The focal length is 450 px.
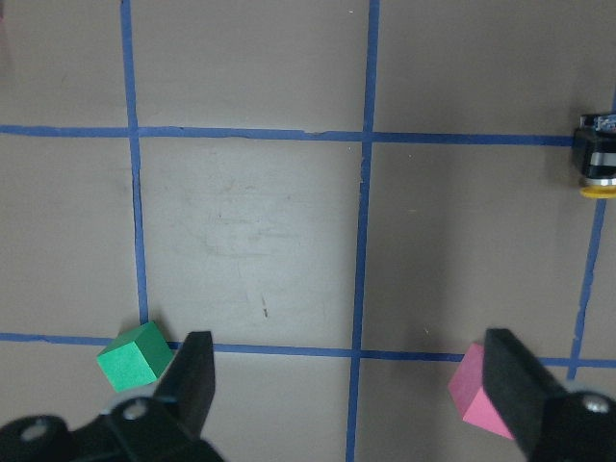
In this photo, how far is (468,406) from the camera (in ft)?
1.467

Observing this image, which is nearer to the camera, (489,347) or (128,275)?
(489,347)

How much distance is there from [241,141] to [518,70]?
27.8 centimetres

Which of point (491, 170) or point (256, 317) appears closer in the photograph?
point (491, 170)

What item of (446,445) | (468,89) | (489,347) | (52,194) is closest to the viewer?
(489,347)

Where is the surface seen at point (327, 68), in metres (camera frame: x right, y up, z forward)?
(0.011, 0.156, 0.437)

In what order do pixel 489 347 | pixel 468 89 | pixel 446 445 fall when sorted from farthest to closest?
1. pixel 446 445
2. pixel 468 89
3. pixel 489 347

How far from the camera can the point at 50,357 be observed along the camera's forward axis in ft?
1.714

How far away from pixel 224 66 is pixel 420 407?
425 mm

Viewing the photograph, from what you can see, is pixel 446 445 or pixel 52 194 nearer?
pixel 52 194

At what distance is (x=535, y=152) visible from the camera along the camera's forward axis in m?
0.446

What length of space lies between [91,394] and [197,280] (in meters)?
0.197

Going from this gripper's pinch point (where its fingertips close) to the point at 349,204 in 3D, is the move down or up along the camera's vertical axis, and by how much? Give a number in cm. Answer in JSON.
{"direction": "up", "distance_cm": 6.5}

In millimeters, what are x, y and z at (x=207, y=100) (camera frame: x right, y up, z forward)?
(-108, 129, 450)

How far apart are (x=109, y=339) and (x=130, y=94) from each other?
27.2cm

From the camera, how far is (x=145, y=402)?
0.102 meters

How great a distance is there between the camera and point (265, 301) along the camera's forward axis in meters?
0.494

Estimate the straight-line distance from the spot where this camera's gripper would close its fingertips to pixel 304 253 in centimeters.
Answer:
32.2

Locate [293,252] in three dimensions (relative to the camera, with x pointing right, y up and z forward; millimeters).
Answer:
(-24, -25, 481)

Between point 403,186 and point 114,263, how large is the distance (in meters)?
0.323

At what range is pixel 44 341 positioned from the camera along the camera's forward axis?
518mm

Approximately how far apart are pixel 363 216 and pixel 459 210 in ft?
0.323

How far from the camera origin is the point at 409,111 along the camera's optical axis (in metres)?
0.443

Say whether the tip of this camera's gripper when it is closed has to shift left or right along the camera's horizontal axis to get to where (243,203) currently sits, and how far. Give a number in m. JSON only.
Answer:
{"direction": "left", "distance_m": 0.088}

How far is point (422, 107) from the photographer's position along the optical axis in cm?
44.1

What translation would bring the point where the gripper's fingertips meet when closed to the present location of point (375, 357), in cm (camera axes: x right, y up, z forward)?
(5.6, -10.4, 34.4)

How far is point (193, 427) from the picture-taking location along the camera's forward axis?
0.391 ft
